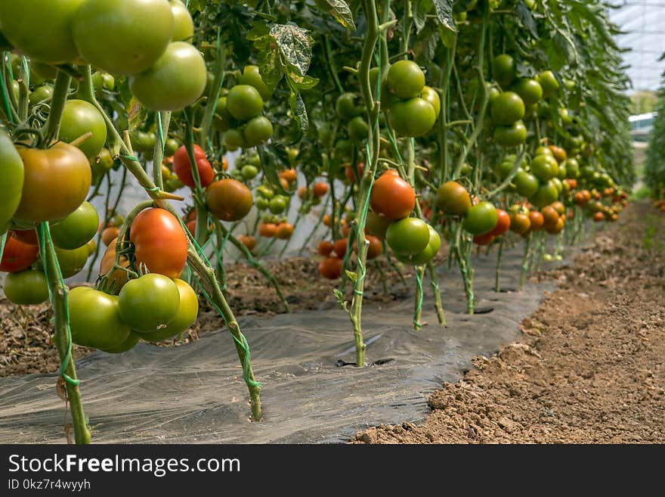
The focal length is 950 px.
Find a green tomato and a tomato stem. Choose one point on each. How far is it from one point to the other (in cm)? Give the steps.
Green tomato: pixel (171, 79), depth ≈ 76.7 cm
Tomato stem: pixel (63, 334), depth ≈ 90.7 cm
Difference across the image ≈ 25.5 cm
Depth difference = 90.7 - 76.7 = 14.0 cm
Total distance = √(difference across the image² + depth difference²) = √(25.5² + 14.0²) = 29.1 cm
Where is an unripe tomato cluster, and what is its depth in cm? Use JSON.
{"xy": [139, 294], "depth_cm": 92.6}
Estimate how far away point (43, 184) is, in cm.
78.6
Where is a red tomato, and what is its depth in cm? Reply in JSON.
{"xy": [159, 242], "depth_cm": 99.6}
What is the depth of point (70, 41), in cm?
74.2
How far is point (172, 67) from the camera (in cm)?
76.7
